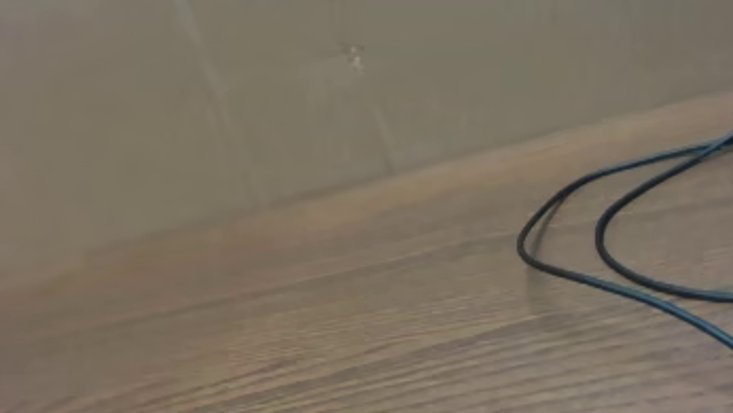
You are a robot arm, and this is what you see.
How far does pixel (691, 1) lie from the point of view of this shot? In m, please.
0.535 meters.
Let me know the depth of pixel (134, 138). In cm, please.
70.5 centimeters.
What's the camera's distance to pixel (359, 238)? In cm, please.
56.9 centimeters.
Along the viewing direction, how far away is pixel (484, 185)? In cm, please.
57.3 centimeters.
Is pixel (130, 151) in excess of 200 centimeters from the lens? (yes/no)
No.
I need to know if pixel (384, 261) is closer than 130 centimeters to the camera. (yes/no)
Yes.
